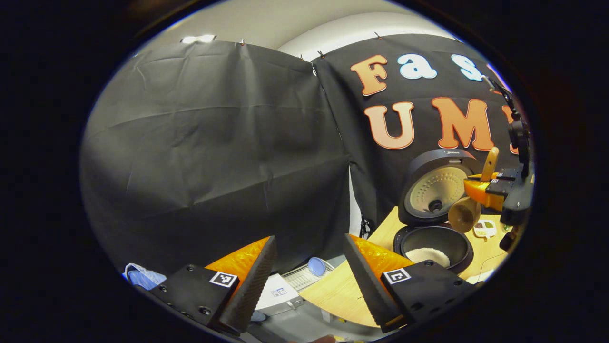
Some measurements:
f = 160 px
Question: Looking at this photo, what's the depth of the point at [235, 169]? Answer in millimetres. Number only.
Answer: 554

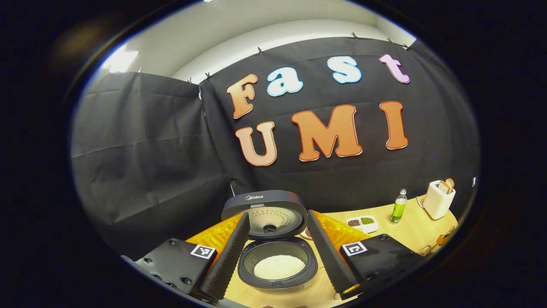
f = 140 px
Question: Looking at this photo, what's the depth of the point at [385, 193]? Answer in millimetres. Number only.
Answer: 636

